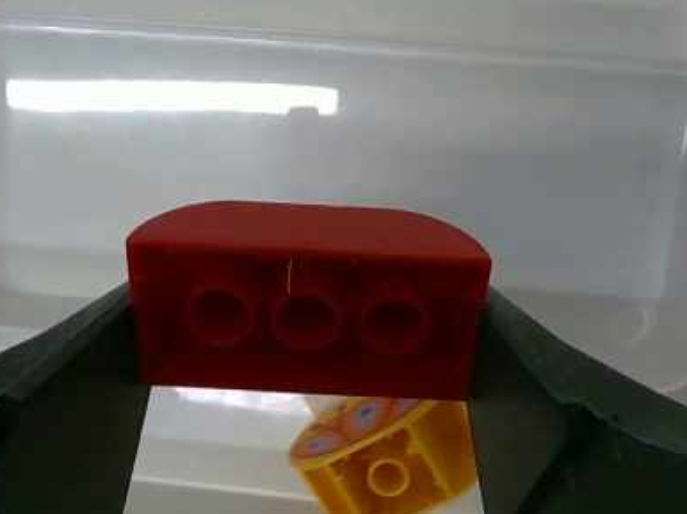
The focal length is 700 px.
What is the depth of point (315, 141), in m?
0.248
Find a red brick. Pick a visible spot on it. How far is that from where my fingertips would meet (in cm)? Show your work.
Where the fingertips would meet: pixel (306, 296), depth ≈ 14.9 cm
Red brick: pixel (307, 292), depth ≈ 12.0 cm
Forward = object depth − fingertip depth = 12.0 − 14.9 = -2.9 cm
Right of the fingertips ≈ 0.1 cm
Down from the fingertips ≈ -0.4 cm
Distance = √(forward² + right² + down²) = √((-2.9)² + 0.1² + (-0.4)²) = 2.9 cm
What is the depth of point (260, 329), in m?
0.126
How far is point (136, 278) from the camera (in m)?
0.124
